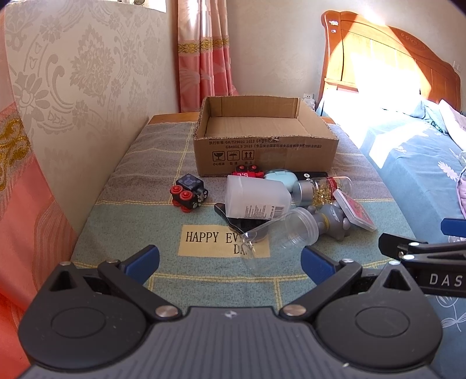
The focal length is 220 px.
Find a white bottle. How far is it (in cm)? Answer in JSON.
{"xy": [250, 198], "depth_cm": 27.2}
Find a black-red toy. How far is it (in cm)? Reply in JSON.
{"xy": [188, 192], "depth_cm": 31.5}
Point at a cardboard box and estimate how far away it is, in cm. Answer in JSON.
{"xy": [245, 142], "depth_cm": 33.9}
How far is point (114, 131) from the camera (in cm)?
40.1
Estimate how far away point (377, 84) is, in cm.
112.2
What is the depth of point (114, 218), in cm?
31.2
